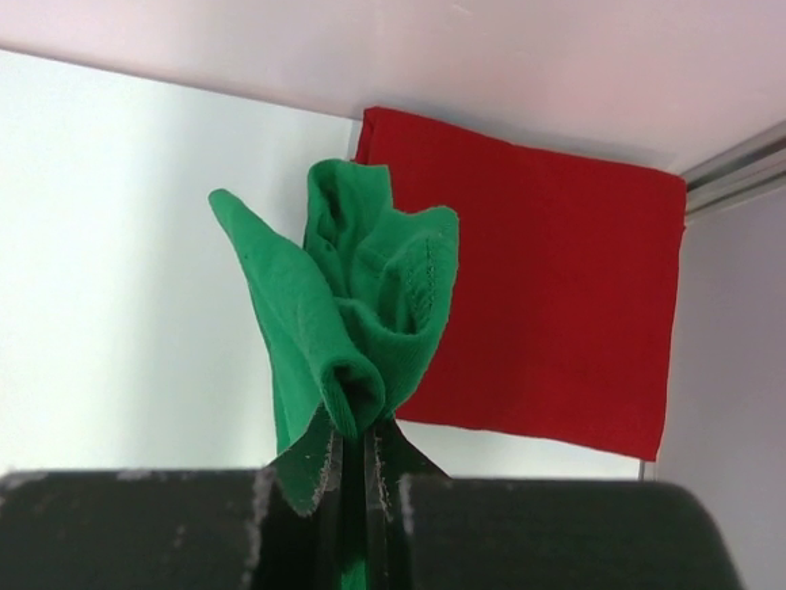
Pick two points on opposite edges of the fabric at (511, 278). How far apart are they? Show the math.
Physical span ≈ 22.6 cm
Edge pixels: (486, 429), (533, 150)
Apparent span = √((533 − 486)² + (429 − 150)²) = 283 px
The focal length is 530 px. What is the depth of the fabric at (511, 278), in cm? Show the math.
Distance = focal length × physical span ÷ apparent span = 530 × 22.6 ÷ 283 = 42.3 cm
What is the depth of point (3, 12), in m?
0.377
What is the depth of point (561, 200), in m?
0.426
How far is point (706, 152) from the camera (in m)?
0.417
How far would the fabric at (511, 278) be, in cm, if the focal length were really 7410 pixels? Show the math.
Distance = focal length × physical span ÷ apparent span = 7410 × 22.6 ÷ 283 = 591.8 cm
